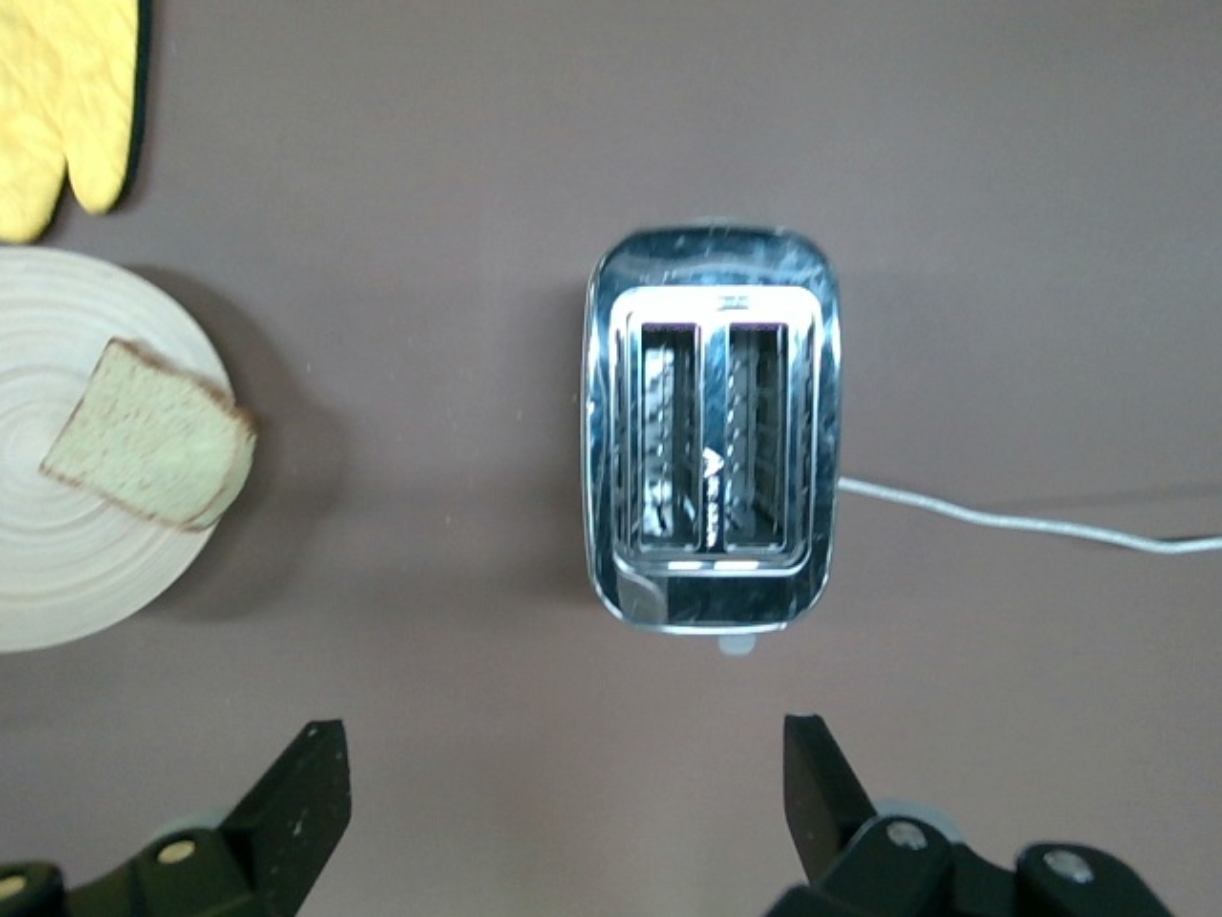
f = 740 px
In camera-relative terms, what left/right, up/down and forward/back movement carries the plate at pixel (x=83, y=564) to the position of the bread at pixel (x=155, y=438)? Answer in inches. right: 2.7; up: 4.2; back: 0.3
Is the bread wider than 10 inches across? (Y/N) N.
